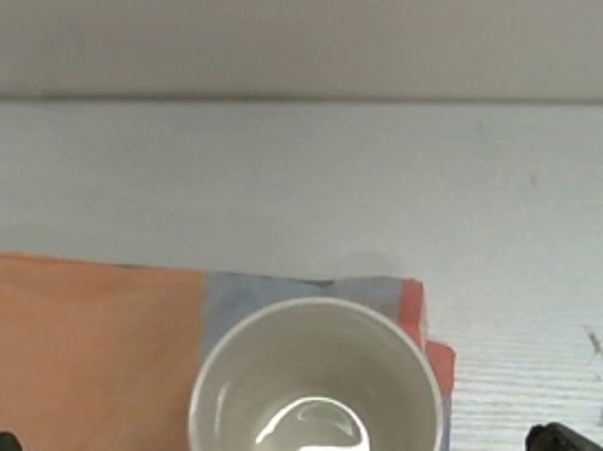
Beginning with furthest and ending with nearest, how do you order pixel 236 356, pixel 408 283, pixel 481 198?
1. pixel 481 198
2. pixel 408 283
3. pixel 236 356

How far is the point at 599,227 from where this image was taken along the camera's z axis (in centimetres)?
40.5

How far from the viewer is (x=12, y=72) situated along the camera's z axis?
0.412m

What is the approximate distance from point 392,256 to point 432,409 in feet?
0.434

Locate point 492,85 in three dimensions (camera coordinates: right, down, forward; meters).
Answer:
(0.089, -0.064, 0.420)

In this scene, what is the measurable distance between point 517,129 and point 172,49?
16.3 cm

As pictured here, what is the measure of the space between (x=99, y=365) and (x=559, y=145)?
23.3cm

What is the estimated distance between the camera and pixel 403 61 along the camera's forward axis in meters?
0.400

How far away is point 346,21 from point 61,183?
15.2 cm

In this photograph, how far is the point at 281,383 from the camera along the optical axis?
0.341 m

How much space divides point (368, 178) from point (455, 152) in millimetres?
43

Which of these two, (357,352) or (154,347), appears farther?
(154,347)

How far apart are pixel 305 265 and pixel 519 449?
125mm

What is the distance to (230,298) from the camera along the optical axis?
0.370 m

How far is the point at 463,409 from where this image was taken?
0.377m

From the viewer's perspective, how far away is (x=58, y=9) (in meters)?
0.367

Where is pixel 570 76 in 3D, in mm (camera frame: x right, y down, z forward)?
(122, -67, 410)

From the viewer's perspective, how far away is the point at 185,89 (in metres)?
0.425

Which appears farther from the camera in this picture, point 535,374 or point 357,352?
point 535,374

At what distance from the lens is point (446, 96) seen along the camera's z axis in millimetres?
429

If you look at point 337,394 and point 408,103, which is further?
point 408,103

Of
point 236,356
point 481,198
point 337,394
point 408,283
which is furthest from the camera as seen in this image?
point 481,198

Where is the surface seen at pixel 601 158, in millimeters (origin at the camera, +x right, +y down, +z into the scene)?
(140, -30, 417)
